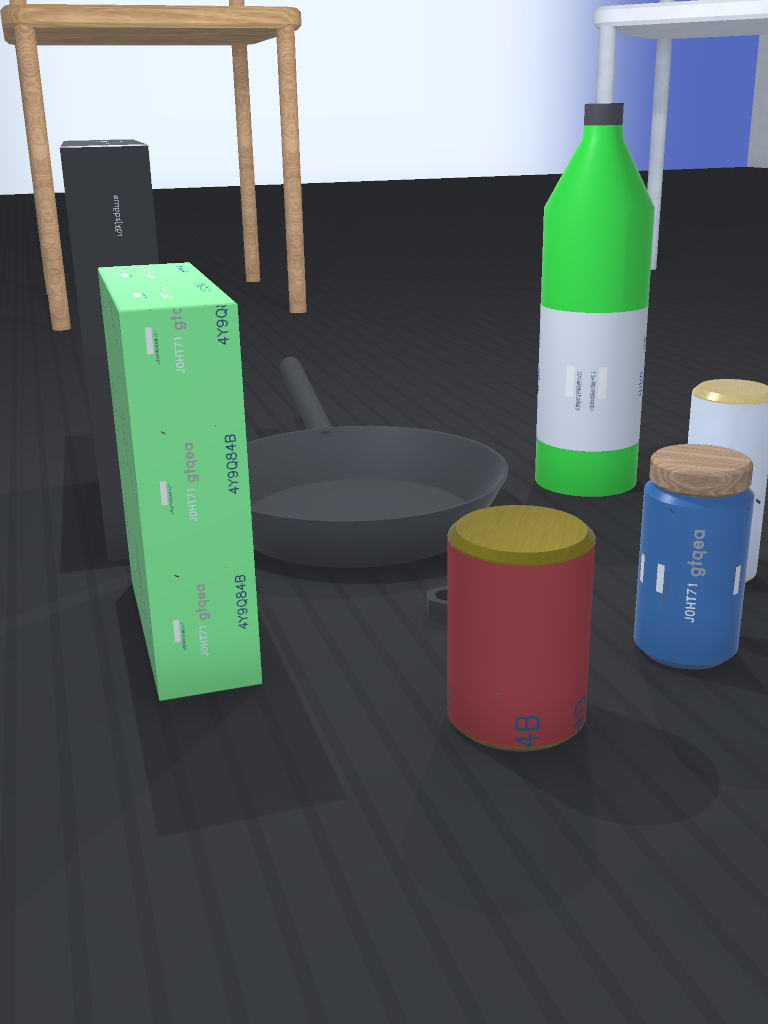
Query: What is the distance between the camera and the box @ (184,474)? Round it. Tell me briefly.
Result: Its depth is about 56 cm.
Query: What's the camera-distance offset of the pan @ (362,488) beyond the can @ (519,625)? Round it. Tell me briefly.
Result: Just about 41 cm.
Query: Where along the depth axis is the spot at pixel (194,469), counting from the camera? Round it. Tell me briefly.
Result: Somewhere near 56 cm.
